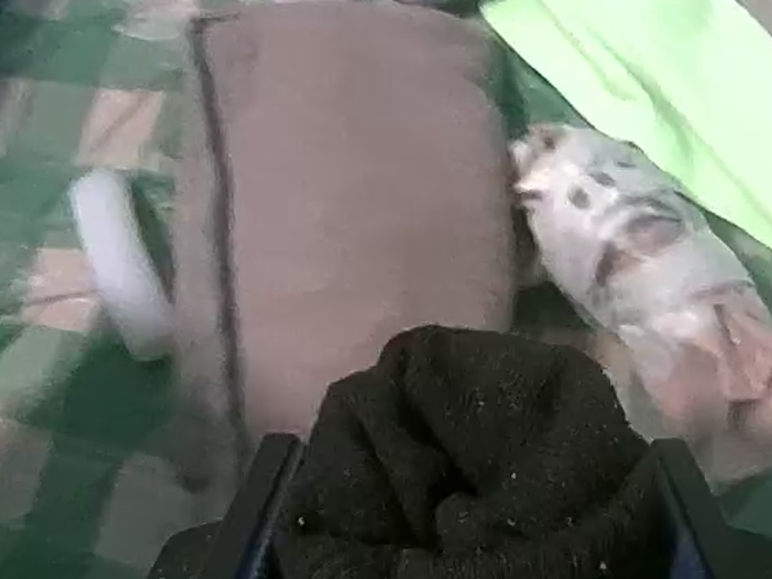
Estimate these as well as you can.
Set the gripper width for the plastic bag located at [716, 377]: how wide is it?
In reality, the plastic bag located at [716, 377] is 4.1 cm wide.
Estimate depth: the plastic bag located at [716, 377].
Relative to the camera, the plastic bag located at [716, 377] sits at a depth of 19.9 cm.
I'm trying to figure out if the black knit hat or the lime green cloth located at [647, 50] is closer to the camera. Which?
From the camera's viewpoint, the closer of the black knit hat and the lime green cloth located at [647, 50] is the black knit hat.
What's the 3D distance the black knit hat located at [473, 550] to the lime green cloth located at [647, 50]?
A straight line from the black knit hat located at [473, 550] to the lime green cloth located at [647, 50] would be 22.4 cm long.
